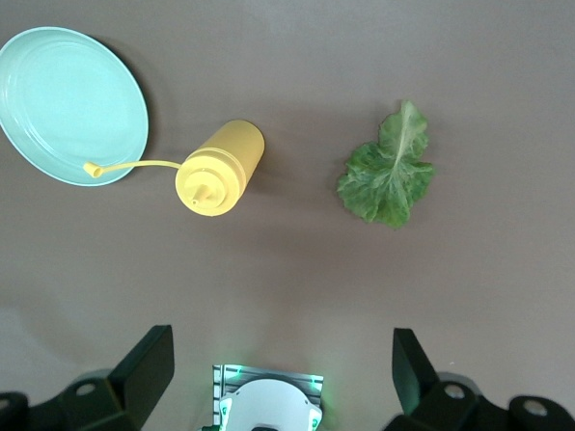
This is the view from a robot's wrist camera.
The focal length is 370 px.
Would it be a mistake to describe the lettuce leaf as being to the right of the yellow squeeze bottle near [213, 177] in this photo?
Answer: no
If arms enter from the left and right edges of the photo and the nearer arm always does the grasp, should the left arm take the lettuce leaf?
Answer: no
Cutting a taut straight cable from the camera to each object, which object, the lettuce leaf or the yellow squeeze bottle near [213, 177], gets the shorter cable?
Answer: the yellow squeeze bottle
